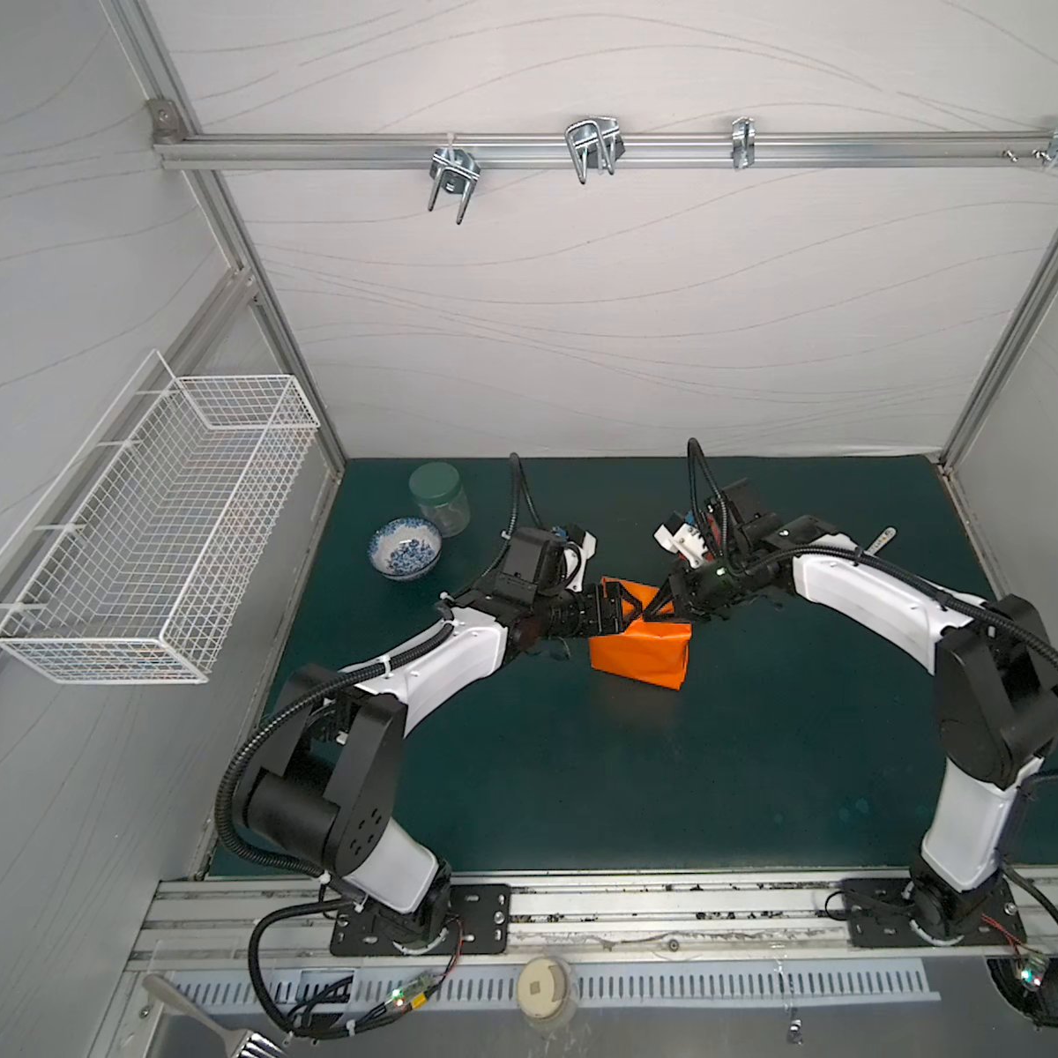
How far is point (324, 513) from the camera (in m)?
1.203
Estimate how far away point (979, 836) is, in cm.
59.1
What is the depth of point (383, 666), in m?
0.502
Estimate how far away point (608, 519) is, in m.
0.846
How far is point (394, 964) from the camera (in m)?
0.719
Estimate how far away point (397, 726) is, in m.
0.456
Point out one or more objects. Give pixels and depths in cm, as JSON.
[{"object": "aluminium base rail", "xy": [180, 918], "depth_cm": 76.4}, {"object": "white wire basket", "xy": [118, 569], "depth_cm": 68.2}, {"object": "blue white ceramic bowl", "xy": [405, 548], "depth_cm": 109.4}, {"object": "green lidded glass jar", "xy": [437, 488], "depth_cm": 105.6}, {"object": "round white puck", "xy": [542, 981], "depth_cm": 62.0}]
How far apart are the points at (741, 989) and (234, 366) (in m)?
1.063
